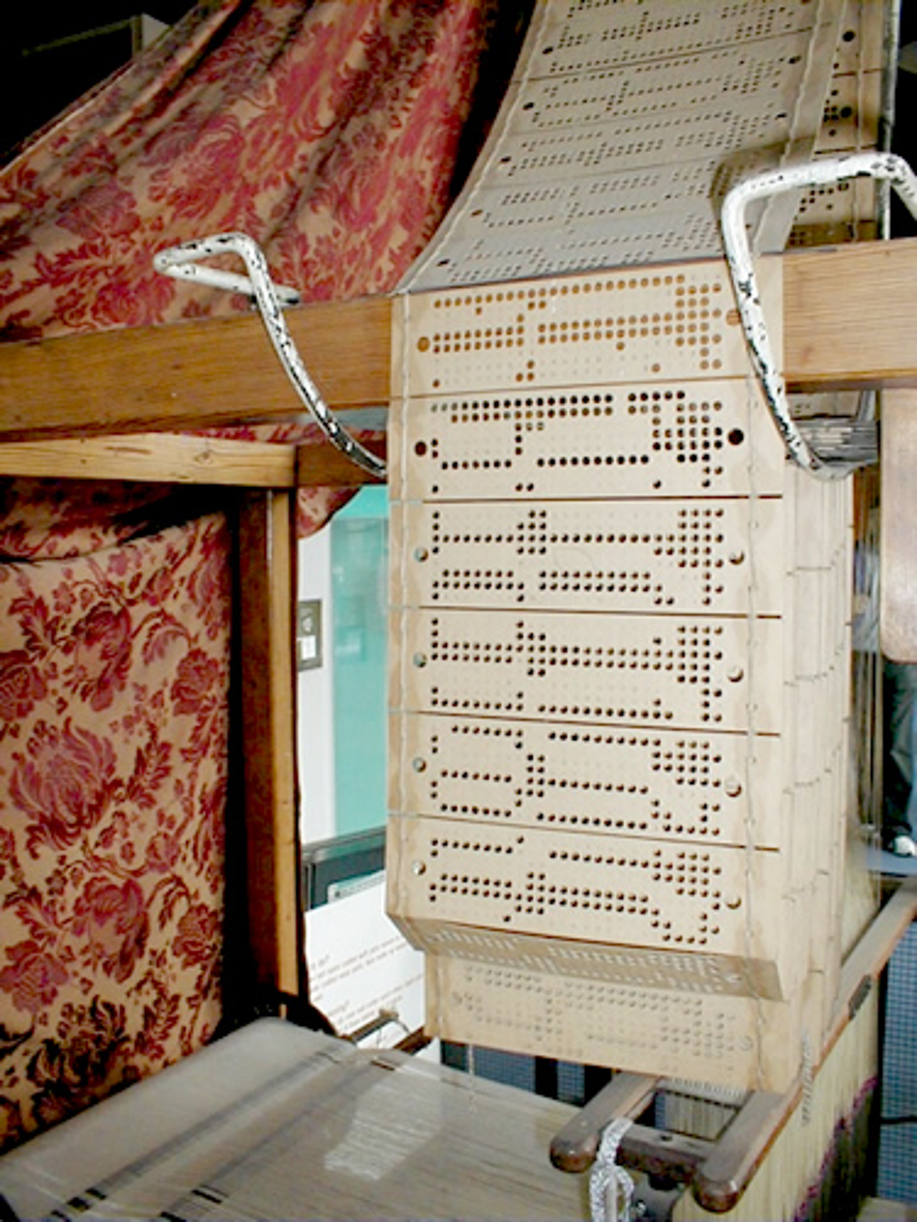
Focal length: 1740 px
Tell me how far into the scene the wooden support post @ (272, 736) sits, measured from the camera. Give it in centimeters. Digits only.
225.6
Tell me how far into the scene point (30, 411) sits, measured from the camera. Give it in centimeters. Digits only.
151.3
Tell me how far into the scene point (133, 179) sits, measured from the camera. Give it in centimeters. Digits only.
181.1
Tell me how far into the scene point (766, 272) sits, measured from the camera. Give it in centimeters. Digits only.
128.8
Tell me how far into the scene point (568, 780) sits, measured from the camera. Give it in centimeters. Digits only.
137.4
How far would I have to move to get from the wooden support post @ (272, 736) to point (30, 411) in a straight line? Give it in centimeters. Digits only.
82.6
